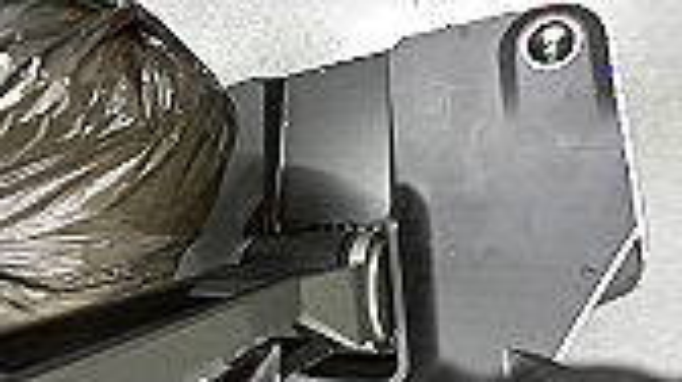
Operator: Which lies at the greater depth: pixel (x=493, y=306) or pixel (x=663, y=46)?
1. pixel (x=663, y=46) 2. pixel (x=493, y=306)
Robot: 1
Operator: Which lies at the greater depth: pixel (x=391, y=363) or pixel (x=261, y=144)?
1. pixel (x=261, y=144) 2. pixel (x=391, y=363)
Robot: 1
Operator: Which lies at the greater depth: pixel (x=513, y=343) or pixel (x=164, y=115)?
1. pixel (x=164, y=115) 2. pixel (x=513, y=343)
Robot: 2
